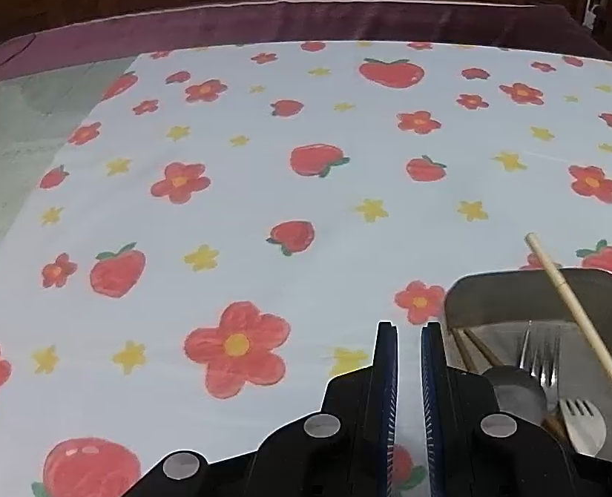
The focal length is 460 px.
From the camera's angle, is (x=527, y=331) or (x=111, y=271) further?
(x=111, y=271)

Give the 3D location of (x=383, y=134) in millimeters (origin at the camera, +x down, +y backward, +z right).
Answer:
(-112, -434, 74)

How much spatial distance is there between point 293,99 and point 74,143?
266 mm

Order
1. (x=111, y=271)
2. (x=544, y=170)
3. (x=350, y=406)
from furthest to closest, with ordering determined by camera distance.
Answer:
(x=544, y=170) → (x=111, y=271) → (x=350, y=406)

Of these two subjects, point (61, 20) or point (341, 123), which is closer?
point (341, 123)

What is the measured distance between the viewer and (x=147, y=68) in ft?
1.948

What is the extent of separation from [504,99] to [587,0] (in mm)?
867

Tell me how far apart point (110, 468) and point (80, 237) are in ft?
0.685

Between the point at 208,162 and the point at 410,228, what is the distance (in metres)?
0.204

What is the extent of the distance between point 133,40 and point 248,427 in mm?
1034

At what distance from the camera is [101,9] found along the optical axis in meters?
1.182

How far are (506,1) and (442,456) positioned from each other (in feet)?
4.273

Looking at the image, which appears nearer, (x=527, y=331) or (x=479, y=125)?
(x=527, y=331)

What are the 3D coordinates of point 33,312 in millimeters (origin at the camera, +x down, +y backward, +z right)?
(53, -321, -225)

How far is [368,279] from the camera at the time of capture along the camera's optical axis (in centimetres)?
31.7

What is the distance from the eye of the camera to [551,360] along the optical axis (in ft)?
0.823

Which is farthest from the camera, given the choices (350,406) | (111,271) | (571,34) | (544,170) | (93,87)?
(571,34)

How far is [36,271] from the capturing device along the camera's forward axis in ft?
1.146

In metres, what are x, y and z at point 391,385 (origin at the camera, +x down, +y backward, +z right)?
(0.031, -0.097, 0.018)

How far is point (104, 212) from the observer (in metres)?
0.391

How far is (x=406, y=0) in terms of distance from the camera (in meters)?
1.040

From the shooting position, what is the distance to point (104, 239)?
36.7cm

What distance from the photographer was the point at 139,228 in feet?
1.220
